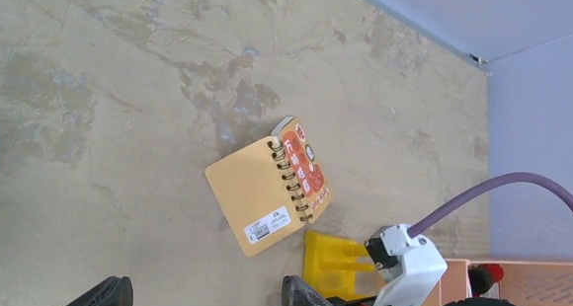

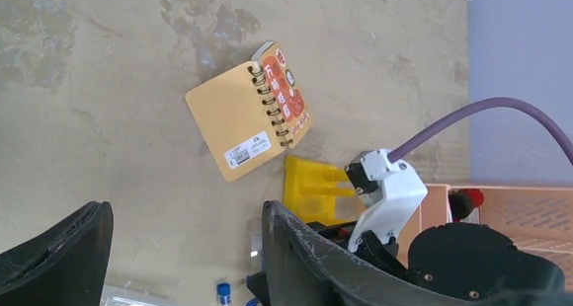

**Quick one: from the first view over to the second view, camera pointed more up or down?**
Down

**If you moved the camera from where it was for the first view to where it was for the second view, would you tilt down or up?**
Down

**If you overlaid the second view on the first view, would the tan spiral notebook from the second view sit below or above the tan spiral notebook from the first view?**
Above

